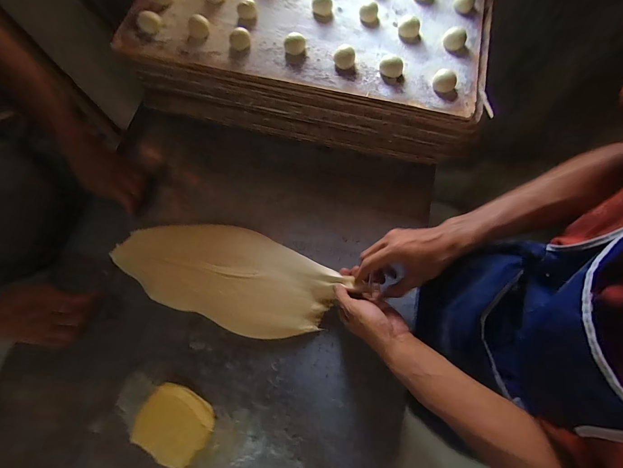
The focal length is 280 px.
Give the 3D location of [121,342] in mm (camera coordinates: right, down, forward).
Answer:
(-322, 183, 478)

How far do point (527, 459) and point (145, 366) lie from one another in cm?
51.3

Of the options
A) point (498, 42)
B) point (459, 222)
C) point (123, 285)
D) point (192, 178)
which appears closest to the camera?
point (459, 222)

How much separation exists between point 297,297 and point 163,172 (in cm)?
35.3

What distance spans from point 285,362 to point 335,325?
9.7cm

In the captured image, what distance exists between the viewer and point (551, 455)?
0.29 metres

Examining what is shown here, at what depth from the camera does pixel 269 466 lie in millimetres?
415

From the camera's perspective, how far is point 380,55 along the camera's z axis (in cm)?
45.9

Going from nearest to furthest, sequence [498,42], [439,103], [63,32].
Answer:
[439,103] < [498,42] < [63,32]

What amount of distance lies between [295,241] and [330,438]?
12.12 inches

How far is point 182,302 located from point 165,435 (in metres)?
0.19

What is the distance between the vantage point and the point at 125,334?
48.2 cm

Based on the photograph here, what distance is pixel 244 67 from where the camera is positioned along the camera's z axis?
0.45 m

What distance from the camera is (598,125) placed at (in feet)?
2.78

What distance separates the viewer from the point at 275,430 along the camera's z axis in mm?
424

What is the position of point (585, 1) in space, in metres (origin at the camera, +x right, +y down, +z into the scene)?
(0.599, -0.509, 0.618)

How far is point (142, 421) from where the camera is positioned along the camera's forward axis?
1.384 feet

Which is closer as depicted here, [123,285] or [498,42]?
[123,285]

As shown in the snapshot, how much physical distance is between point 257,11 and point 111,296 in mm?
558

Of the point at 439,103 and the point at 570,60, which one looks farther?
the point at 570,60

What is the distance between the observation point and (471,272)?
504mm

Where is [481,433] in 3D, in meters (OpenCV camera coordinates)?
(0.186, 0.218, 0.309)

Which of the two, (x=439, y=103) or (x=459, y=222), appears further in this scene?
(x=439, y=103)
